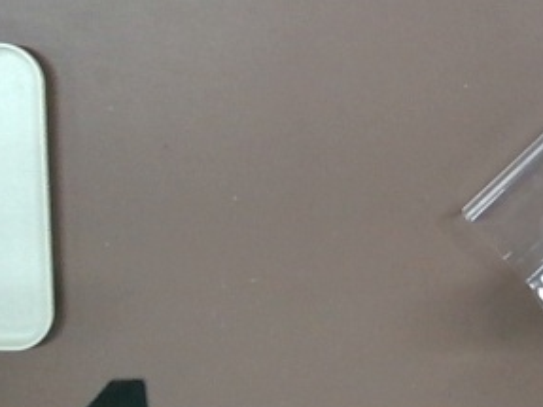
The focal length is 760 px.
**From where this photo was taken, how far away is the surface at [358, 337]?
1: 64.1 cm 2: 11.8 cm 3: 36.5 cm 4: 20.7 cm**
1

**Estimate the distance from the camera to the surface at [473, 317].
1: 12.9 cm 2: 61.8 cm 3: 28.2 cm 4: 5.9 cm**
2

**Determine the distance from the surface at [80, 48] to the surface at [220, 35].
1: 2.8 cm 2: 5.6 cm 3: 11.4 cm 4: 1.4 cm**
3

